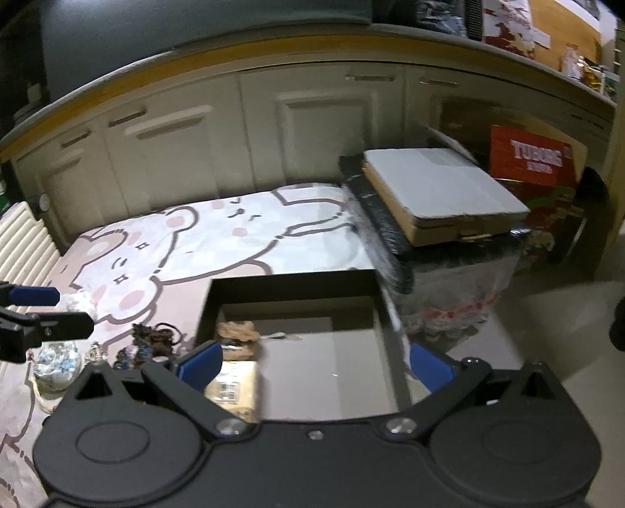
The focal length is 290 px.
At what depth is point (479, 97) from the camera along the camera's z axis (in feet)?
1.772

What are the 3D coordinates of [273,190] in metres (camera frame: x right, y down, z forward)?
(-0.104, -0.180, 0.634)

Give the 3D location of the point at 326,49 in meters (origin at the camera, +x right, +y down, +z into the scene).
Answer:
(0.015, -0.432, 0.448)

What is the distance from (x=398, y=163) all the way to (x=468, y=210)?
0.167m

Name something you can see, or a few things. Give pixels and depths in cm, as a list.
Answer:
- yellow packet (234, 384): 26.8 cm

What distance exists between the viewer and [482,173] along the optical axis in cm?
41.5

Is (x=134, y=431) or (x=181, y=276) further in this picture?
(x=181, y=276)

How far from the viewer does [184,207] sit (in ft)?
2.029

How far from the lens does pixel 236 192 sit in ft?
2.142

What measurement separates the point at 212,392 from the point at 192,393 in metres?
0.229

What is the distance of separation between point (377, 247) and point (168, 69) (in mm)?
526

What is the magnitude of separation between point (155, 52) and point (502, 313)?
2.992ft

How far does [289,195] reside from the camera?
2.031 feet

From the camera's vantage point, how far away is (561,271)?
0.630m

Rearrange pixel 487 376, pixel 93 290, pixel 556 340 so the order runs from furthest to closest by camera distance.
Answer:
pixel 556 340 → pixel 93 290 → pixel 487 376

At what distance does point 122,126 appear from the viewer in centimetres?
48.5

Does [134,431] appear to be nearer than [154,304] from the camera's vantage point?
Yes

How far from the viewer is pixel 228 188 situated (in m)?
0.644
